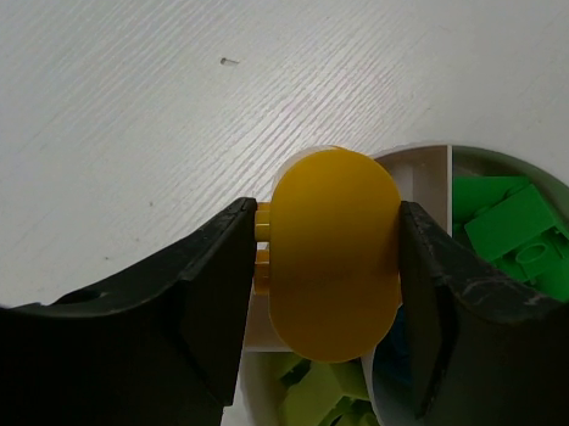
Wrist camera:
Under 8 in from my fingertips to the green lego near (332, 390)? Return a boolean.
true
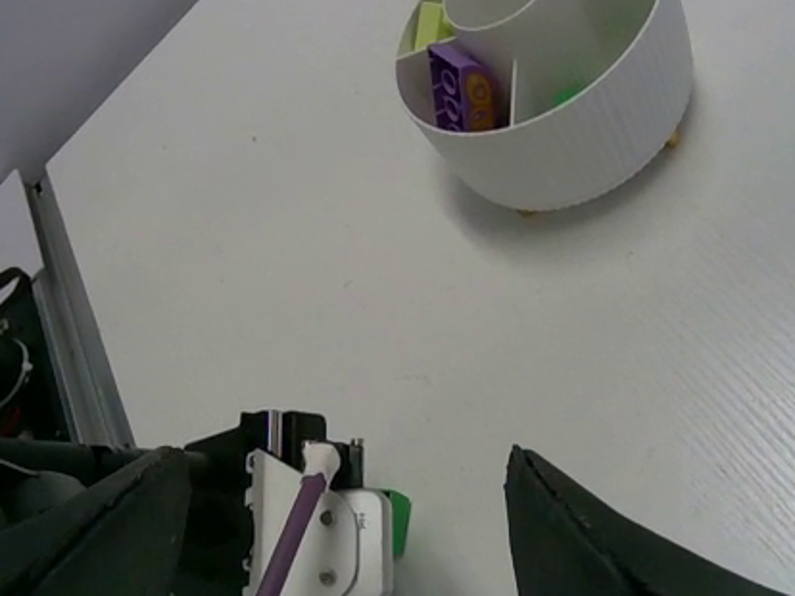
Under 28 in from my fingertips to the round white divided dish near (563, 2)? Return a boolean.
true
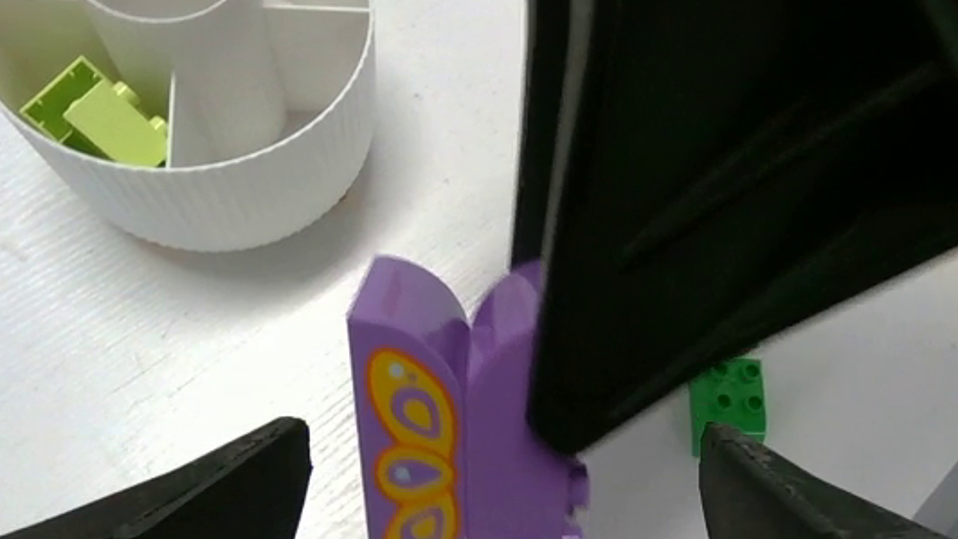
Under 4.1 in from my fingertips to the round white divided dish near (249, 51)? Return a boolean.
false
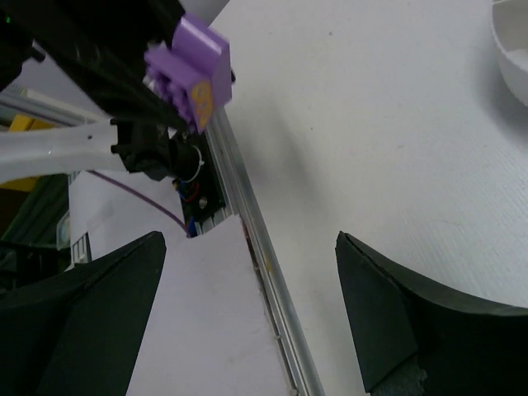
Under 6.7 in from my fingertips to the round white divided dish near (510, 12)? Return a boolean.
false
